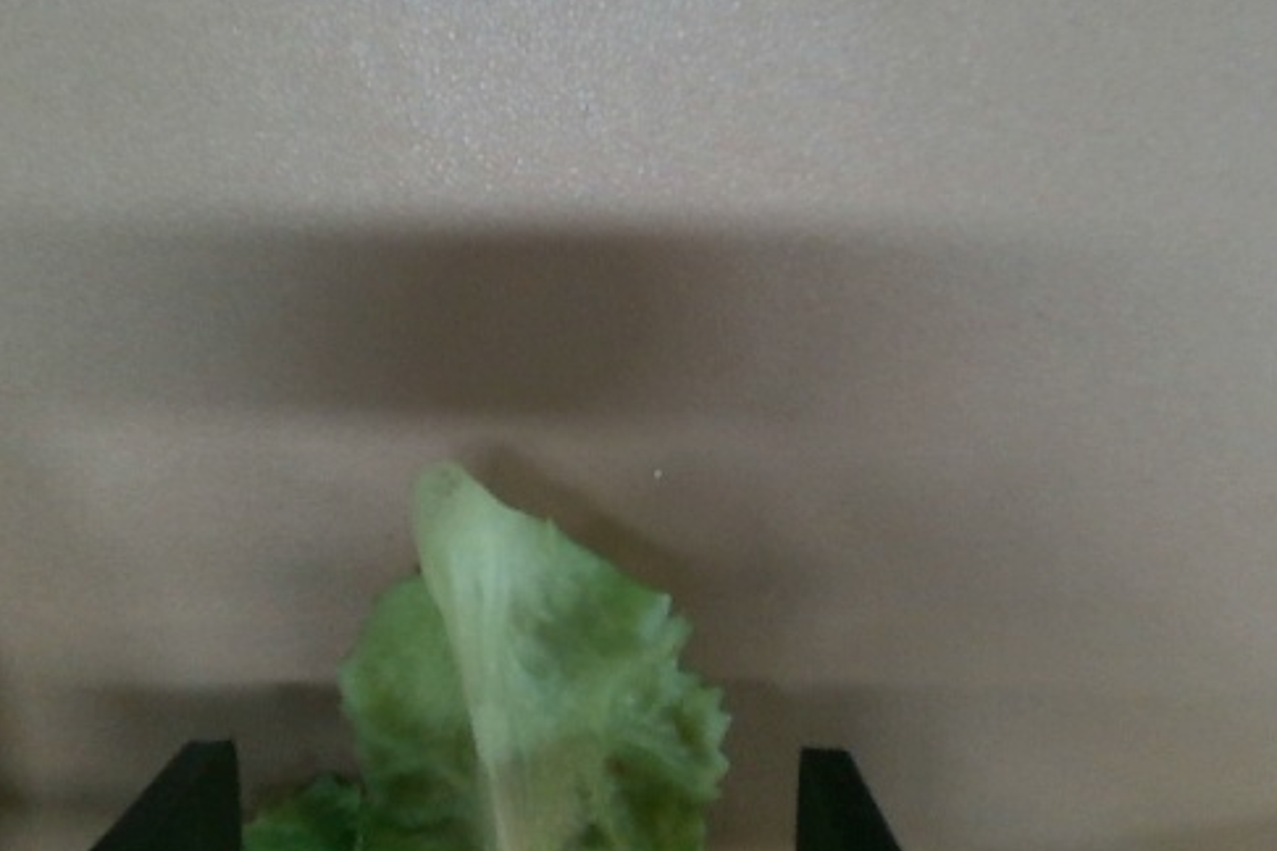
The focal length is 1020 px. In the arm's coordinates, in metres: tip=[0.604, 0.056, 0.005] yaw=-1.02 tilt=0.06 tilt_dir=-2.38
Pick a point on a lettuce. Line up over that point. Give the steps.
Lettuce: pixel (524, 826)
Where the gripper would land: (527, 778)
Offset right in the image ≈ -0.001 m
Offset up in the image ≈ -0.003 m
Image right, in the arm's axes = (cos(yaw), sin(yaw)) = (cos(-1.02), sin(-1.02)) = (0.523, -0.852)
Image up, in the arm's axes = (-sin(yaw), cos(yaw)) = (0.852, 0.523)
Move = offset right × image right + offset up × image up = -0.001 × (0.523, -0.852) + (-0.003) × (0.852, 0.523) = (-0.003, -0.001) m
Goal = tip + move = (0.604, 0.056) + (-0.003, -0.001) = (0.601, 0.055) m
Distance to move = √((-0.003)² + (-0.001)²) = 0.003 m
Lined up already (within 0.02 m)? 0.003 < 0.02, so yes
